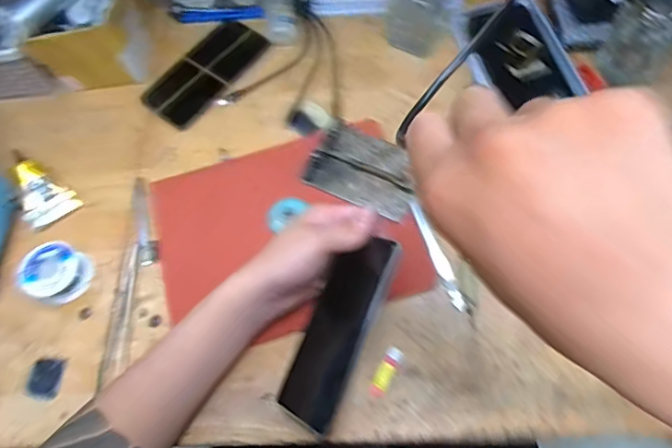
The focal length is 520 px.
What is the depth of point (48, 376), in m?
0.485
